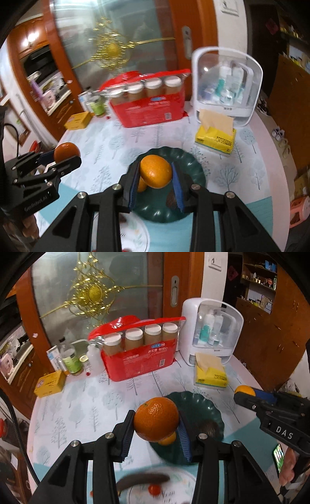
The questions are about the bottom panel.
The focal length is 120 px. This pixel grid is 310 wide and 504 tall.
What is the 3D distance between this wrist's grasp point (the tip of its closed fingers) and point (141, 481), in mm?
224

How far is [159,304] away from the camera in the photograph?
18.62 inches

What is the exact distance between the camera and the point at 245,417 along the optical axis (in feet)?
1.133

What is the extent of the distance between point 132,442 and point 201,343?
0.452 metres

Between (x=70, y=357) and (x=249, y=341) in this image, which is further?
(x=249, y=341)

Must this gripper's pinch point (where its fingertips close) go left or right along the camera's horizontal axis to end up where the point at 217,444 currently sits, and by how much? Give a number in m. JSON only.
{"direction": "right", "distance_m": 0.047}

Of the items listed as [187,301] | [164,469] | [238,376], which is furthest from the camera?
[238,376]

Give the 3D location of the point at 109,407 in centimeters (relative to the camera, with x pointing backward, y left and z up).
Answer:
(-38.6, 15.5, -8.3)

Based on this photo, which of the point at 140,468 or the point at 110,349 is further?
the point at 110,349

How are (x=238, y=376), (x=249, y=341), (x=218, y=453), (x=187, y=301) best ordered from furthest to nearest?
(x=249, y=341) → (x=238, y=376) → (x=187, y=301) → (x=218, y=453)

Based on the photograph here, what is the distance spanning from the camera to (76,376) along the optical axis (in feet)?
1.584

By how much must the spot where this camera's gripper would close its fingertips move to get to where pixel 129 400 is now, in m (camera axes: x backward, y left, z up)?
(-0.274, 0.084, -0.026)

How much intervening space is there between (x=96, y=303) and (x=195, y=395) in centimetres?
54.5

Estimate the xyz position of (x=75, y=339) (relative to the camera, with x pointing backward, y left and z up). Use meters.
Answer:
(-0.470, 0.392, 0.220)

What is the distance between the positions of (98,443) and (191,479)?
0.308m

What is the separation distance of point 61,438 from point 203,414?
500 mm

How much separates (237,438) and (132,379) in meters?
0.452

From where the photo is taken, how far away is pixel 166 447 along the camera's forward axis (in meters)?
0.294

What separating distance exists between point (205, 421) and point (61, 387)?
593 mm

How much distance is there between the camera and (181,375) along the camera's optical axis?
483mm

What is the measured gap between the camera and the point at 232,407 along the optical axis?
0.377 meters

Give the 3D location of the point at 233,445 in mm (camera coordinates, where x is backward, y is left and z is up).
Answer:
(-61, -55, -43)

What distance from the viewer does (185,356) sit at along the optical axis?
19.51 inches

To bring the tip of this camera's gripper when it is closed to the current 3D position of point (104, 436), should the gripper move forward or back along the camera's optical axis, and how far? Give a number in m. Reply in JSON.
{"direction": "back", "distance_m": 0.053}

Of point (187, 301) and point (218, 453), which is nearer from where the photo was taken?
point (218, 453)

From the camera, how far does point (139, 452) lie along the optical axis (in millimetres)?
293

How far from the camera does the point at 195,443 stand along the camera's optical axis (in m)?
0.073
